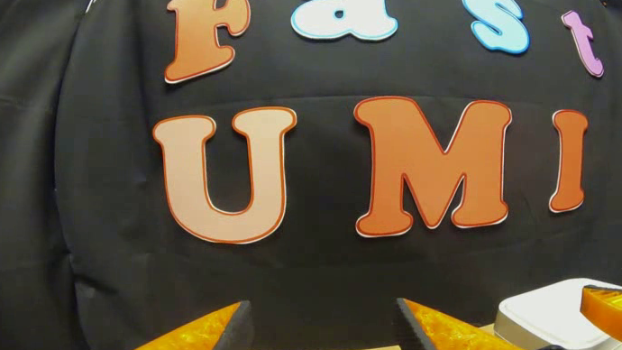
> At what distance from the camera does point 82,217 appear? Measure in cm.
~50.1 cm
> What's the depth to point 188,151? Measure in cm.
~55.9 cm
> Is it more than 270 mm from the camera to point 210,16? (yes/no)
Yes
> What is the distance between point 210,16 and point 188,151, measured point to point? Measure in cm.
~36.8 cm
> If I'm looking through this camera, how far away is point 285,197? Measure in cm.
~55.7 cm
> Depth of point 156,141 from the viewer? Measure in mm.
~563 mm
